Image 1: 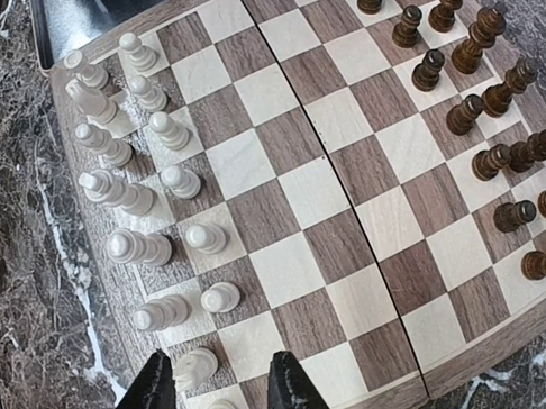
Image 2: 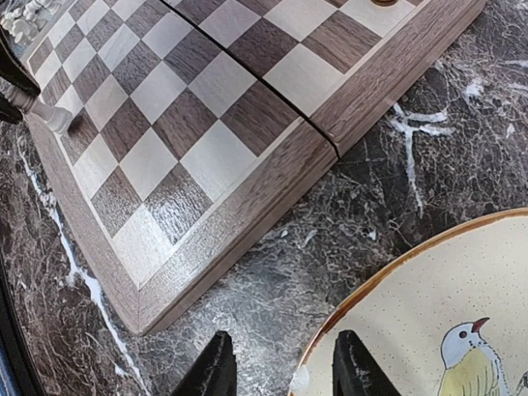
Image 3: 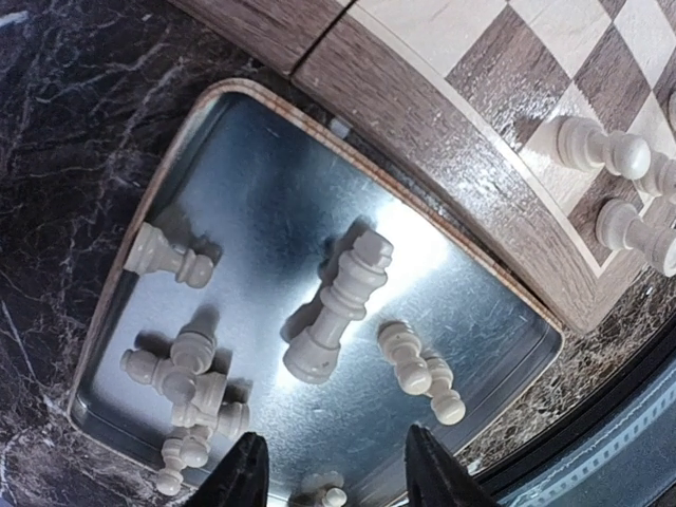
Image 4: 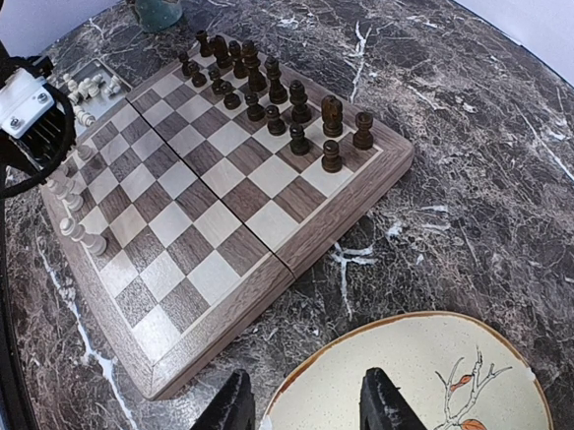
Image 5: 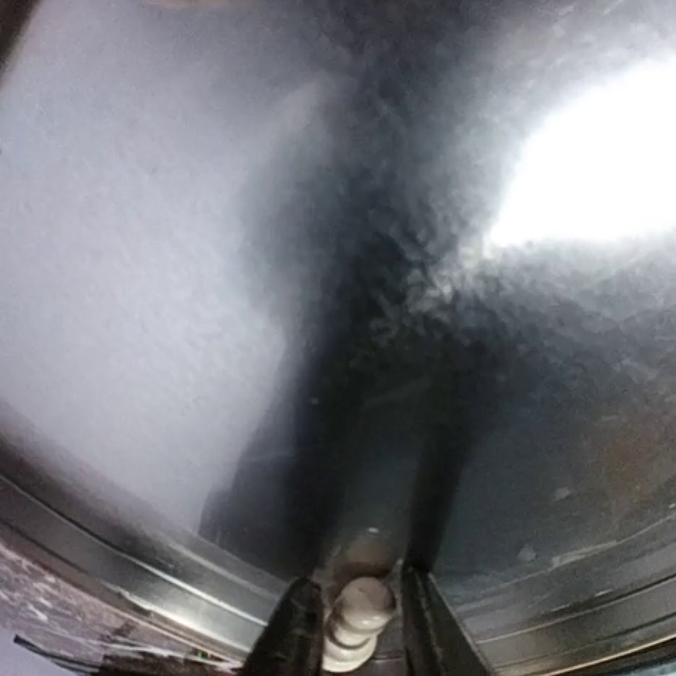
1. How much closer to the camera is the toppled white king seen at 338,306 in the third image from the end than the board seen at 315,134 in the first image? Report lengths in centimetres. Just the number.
8.8
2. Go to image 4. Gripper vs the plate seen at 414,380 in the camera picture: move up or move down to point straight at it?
down
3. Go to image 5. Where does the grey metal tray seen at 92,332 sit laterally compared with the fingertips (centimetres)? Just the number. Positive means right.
-3.8
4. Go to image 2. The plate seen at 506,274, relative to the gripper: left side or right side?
right
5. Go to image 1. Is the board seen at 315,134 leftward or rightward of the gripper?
right
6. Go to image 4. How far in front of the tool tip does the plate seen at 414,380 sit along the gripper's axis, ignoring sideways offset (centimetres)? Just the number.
7.0
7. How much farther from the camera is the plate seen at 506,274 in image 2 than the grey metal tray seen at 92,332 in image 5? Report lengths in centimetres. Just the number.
6.5
